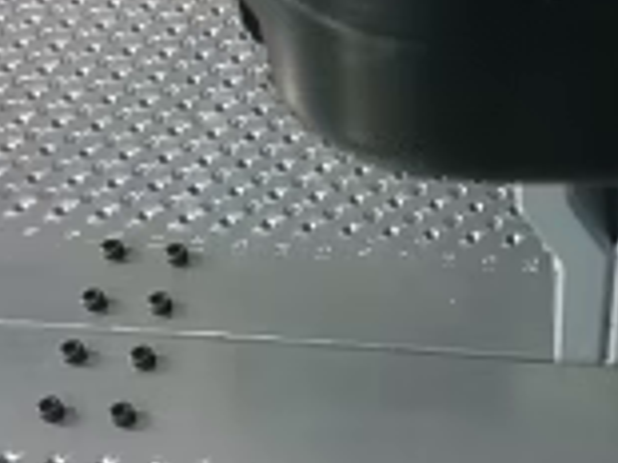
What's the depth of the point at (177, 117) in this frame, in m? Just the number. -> 0.660
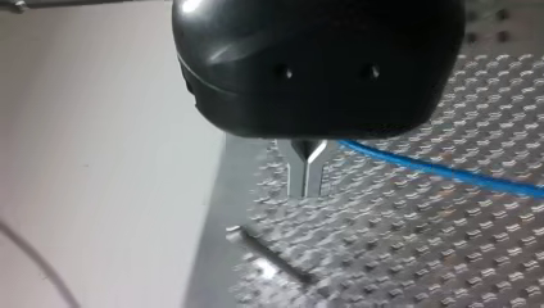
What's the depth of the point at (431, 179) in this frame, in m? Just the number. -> 0.361
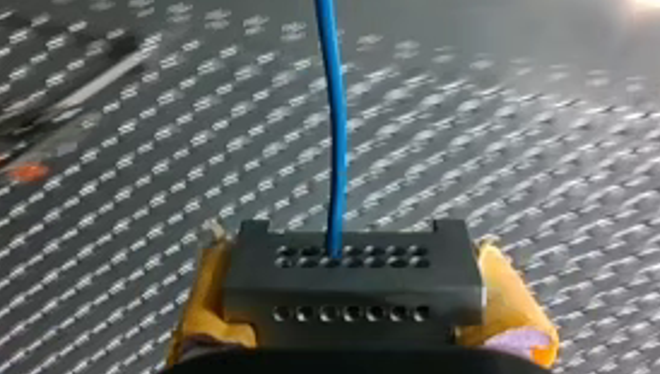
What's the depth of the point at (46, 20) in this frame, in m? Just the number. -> 0.380
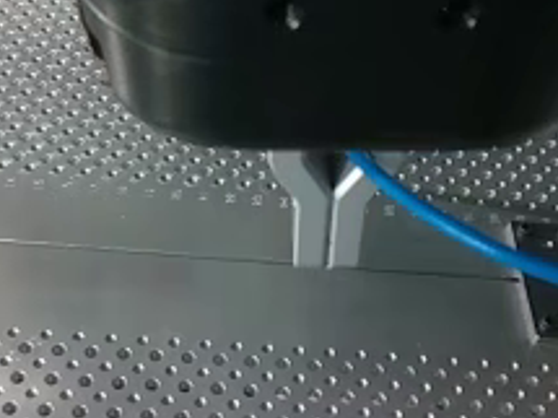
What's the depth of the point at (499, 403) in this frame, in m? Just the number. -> 0.496
